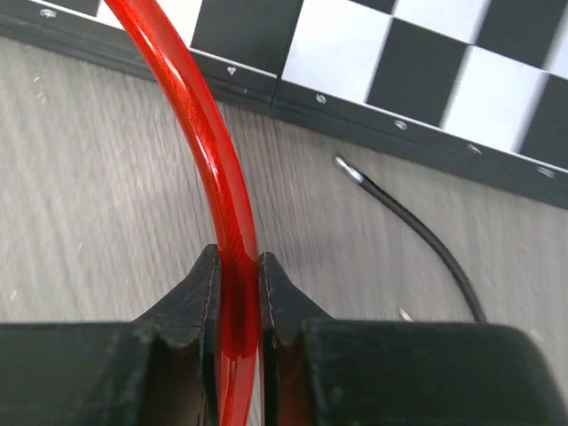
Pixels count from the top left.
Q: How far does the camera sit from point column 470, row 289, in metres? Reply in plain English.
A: The depth of point column 470, row 289 is 0.208 m.
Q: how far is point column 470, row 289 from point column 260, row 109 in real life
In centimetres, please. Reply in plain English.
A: A straight line from point column 260, row 109 to point column 470, row 289 would be 14.4 cm long.
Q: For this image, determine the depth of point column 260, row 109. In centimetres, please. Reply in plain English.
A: The camera sees point column 260, row 109 at a depth of 15.8 cm.
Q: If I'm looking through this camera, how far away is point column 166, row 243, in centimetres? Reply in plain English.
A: Point column 166, row 243 lies at roughly 17.8 cm from the camera.
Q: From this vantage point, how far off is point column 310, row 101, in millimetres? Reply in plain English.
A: Seen from the camera, point column 310, row 101 lies at a depth of 160 mm.
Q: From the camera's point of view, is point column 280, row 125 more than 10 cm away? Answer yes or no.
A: yes
